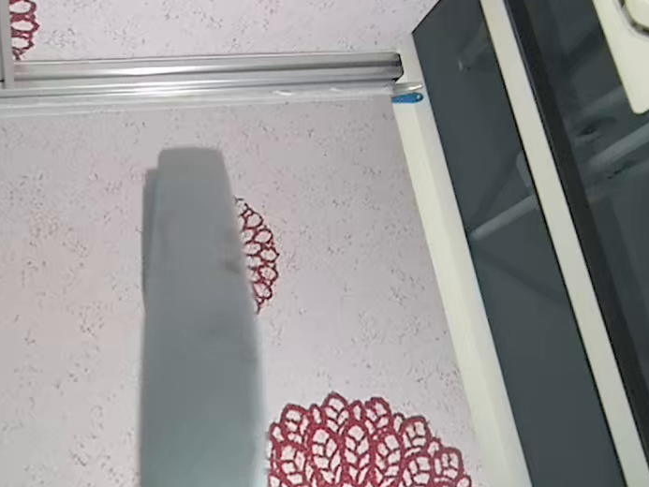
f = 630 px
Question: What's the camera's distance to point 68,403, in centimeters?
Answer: ~64.1 centimeters

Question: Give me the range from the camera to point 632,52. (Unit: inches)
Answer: ~81.4 inches

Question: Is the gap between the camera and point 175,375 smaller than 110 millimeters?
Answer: Yes

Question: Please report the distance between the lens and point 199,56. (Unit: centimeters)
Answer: ~81.1 centimeters

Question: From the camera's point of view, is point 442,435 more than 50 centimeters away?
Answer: Yes

